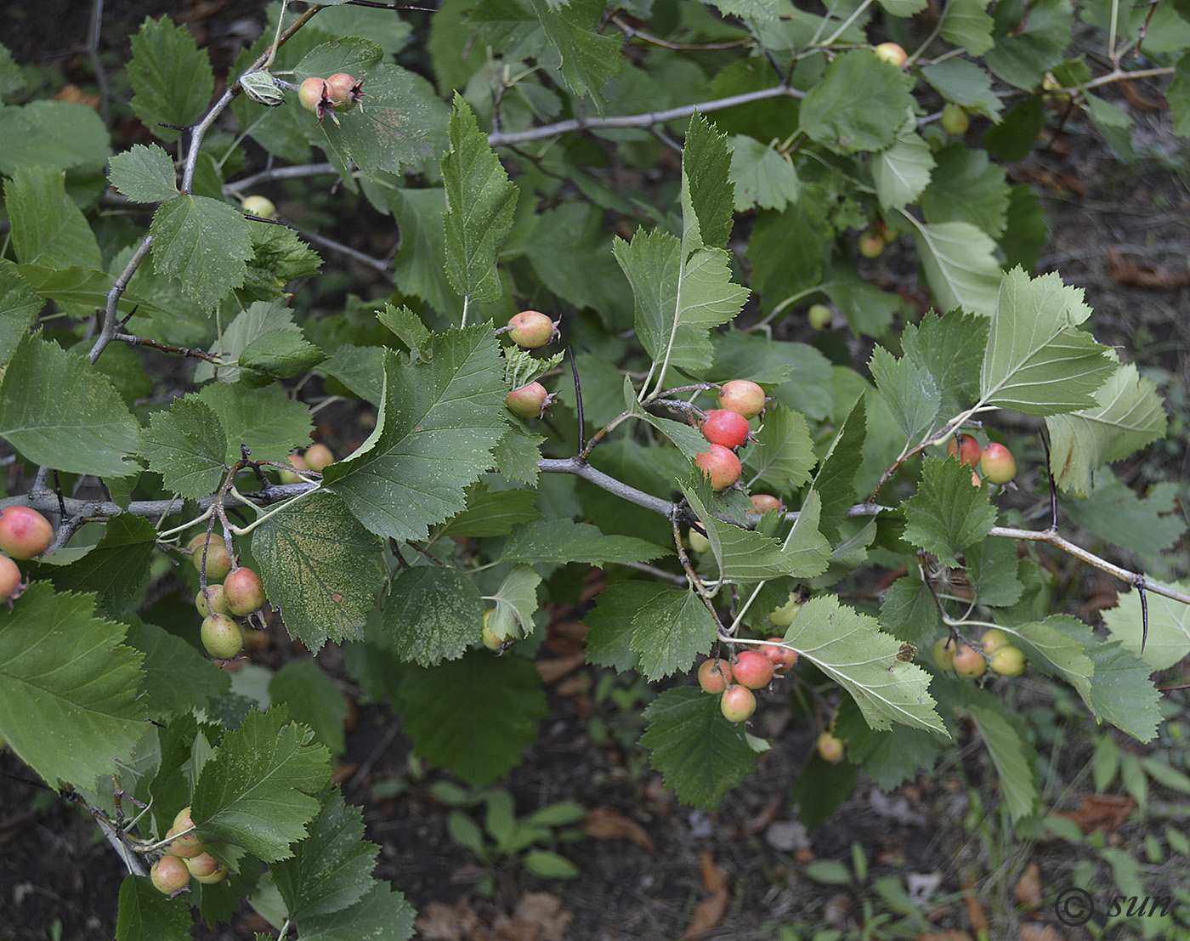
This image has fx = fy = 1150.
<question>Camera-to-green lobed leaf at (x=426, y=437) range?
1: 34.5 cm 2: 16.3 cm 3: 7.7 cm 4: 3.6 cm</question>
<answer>1</answer>
